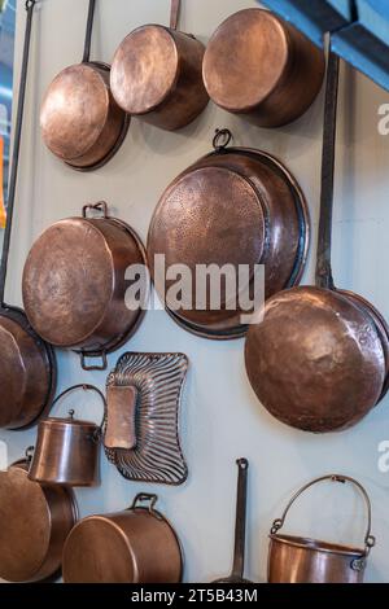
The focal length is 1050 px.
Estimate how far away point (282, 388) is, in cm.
179.1
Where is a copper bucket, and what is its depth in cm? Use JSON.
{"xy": [315, 551], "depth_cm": 171.9}
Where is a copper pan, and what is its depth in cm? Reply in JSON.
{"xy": [231, 231], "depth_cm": 195.3}
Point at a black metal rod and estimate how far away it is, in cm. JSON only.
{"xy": [327, 175], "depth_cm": 184.4}
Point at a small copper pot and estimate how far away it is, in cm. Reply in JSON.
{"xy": [262, 68], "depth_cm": 188.8}
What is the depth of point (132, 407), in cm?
207.5
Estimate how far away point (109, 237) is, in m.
2.15
